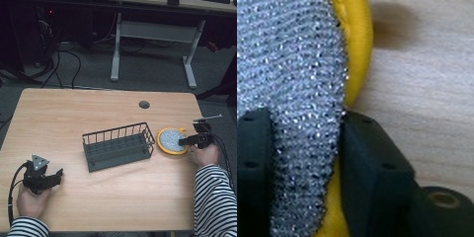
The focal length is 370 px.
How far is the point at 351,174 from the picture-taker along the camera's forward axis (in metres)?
0.082

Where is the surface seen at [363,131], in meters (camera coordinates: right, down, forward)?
(0.002, 0.003, 0.084)

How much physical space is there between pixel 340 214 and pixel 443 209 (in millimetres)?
30

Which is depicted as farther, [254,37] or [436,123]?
[436,123]

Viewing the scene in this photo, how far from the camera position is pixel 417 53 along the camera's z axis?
0.406ft

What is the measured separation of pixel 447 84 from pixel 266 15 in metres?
0.061

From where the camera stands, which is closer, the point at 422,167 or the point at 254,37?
the point at 254,37

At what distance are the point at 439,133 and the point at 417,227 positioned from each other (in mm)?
56

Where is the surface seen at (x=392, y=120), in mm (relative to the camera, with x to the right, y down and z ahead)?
(11, 1, 120)

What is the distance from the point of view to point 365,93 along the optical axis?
0.402ft

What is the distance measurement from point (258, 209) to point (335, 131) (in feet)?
0.094

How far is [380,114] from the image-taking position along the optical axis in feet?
0.396

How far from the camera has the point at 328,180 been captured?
88mm

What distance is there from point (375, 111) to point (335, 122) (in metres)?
0.036

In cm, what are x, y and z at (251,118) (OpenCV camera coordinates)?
(-2.4, 0.0, 8.3)

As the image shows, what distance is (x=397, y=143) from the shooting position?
11.9 centimetres

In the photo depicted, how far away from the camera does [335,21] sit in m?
0.090

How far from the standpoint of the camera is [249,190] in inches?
2.55

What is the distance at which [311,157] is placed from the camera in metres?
0.086
